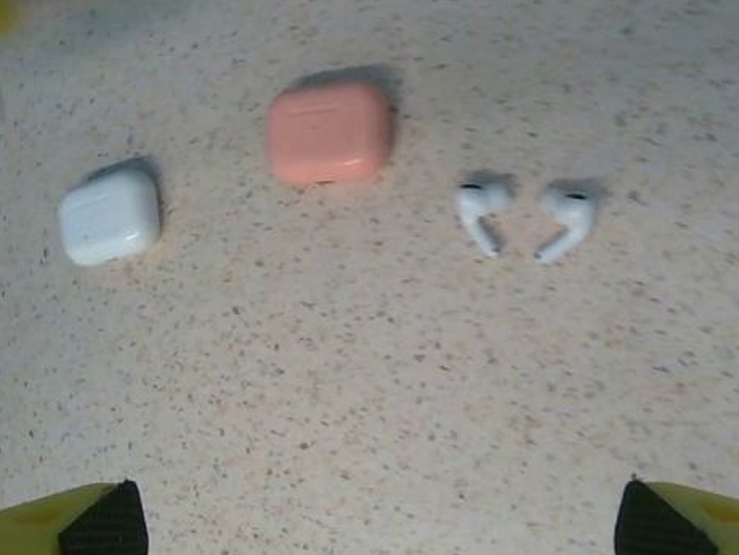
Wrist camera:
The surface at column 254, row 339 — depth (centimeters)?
It's about 30.8 cm away.
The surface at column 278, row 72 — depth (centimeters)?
It's about 31.3 cm away.
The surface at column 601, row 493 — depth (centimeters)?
It's about 24.5 cm away.
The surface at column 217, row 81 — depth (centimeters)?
It's about 32.7 cm away.
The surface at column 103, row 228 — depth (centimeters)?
It's about 32.3 cm away.
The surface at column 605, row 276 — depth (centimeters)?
It's about 25.0 cm away.
